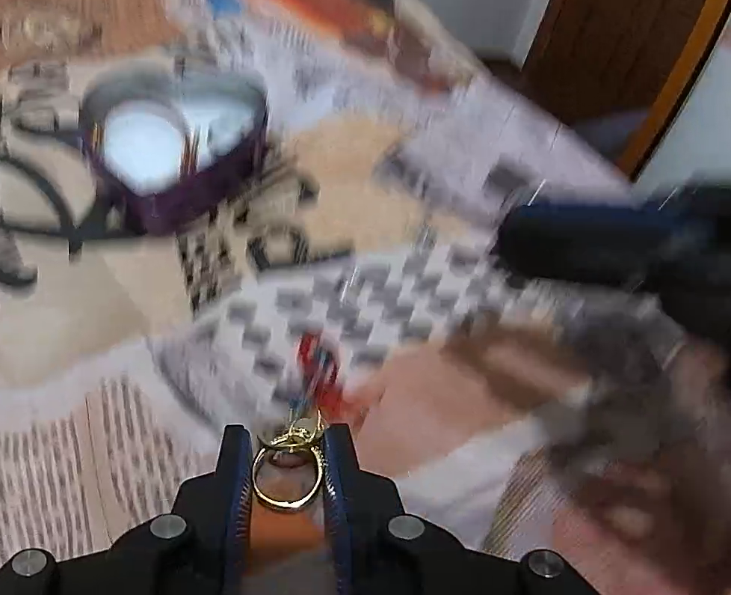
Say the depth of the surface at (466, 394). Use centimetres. 14.9
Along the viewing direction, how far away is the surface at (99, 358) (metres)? 0.151
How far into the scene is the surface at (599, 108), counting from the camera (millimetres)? 1734
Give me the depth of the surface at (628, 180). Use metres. 1.122
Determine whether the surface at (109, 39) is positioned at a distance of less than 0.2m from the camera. Nope
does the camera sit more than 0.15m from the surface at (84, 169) Yep
